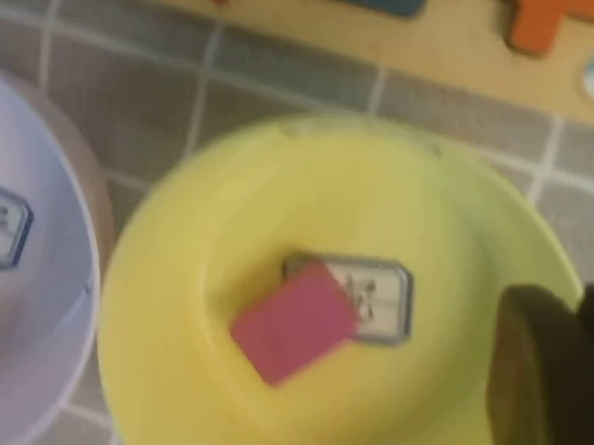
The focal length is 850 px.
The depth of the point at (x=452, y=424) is 25 cm.
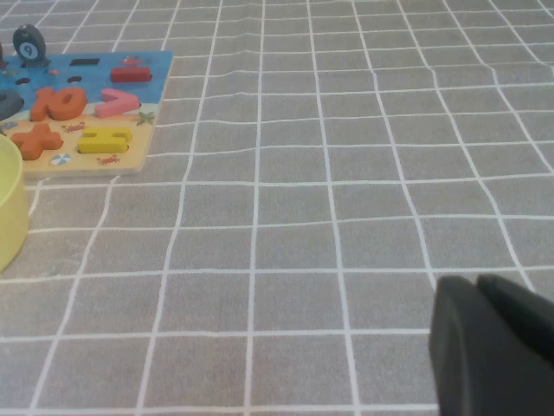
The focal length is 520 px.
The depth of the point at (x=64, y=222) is 33 cm.
